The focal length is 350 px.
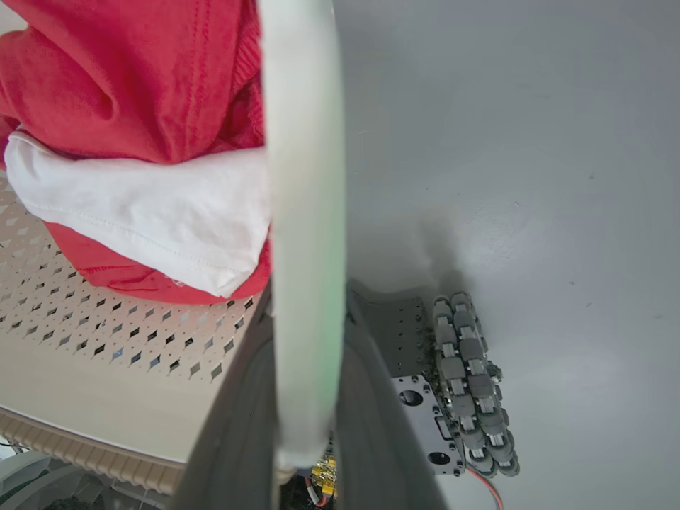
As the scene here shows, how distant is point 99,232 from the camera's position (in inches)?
6.52

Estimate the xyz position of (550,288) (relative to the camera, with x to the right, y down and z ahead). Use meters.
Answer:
(0.249, 0.040, 0.441)

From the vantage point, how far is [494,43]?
33.9 cm

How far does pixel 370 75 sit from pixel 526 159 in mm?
183

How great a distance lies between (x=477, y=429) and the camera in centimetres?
33.2

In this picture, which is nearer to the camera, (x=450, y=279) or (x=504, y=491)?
(x=450, y=279)

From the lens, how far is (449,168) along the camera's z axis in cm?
39.5

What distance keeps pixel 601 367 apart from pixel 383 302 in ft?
0.961

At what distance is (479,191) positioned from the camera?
40.1cm

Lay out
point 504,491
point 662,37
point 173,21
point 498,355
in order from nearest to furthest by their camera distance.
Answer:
1. point 173,21
2. point 662,37
3. point 498,355
4. point 504,491

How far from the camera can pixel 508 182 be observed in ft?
1.287

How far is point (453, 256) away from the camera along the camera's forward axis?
443 millimetres

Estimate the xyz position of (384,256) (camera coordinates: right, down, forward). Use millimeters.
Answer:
(55, 1, 458)

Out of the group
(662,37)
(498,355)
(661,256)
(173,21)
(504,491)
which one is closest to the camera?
(173,21)

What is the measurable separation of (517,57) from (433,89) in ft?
0.262

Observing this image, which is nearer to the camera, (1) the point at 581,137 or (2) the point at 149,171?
(2) the point at 149,171

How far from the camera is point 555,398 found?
1.699 feet

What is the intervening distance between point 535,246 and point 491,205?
0.236 ft

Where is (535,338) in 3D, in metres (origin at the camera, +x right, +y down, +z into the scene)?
(0.251, 0.107, 0.476)

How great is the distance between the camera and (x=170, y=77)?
0.526ft

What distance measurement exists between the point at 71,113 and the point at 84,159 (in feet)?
0.080

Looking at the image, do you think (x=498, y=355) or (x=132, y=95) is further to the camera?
(x=498, y=355)

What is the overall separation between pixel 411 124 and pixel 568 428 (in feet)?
1.652
